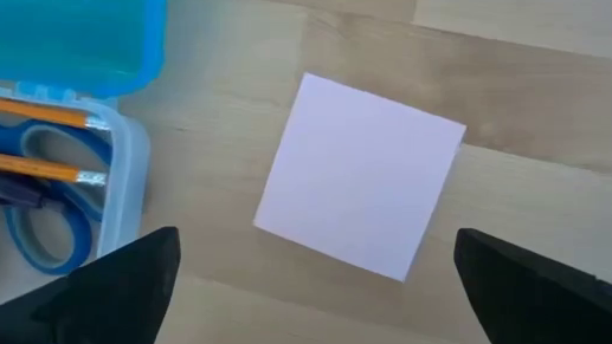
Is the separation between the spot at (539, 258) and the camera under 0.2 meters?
yes
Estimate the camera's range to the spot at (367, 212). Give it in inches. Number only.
7.0
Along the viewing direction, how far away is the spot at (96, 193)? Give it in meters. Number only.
0.186
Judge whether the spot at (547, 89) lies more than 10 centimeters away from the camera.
yes
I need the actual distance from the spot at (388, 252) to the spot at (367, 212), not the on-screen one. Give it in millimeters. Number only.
21
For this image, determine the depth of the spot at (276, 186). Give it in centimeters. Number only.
18.2
